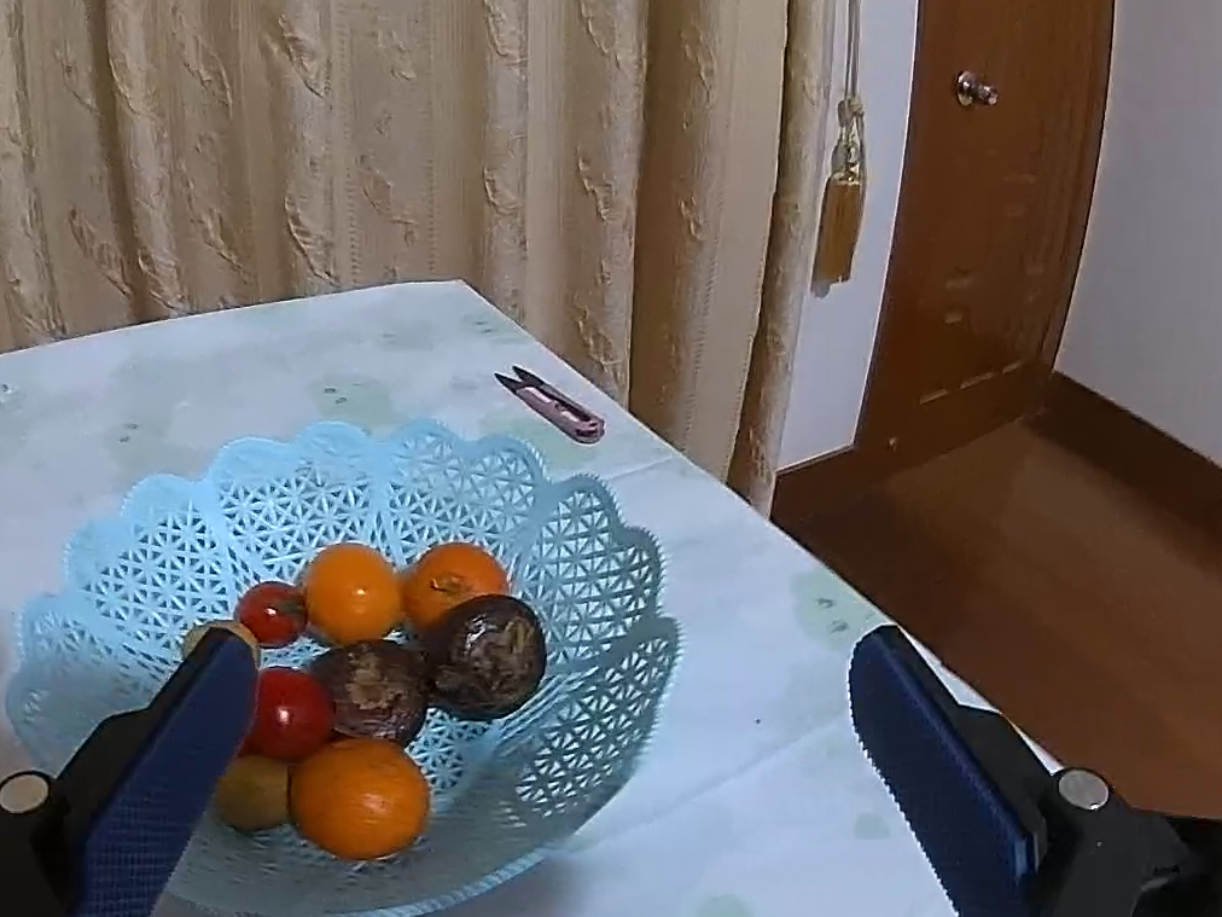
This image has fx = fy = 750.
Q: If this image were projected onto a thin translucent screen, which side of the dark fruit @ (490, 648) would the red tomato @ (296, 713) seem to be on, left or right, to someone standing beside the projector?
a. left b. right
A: a
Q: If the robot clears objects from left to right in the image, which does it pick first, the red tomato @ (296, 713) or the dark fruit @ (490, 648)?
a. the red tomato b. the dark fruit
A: a
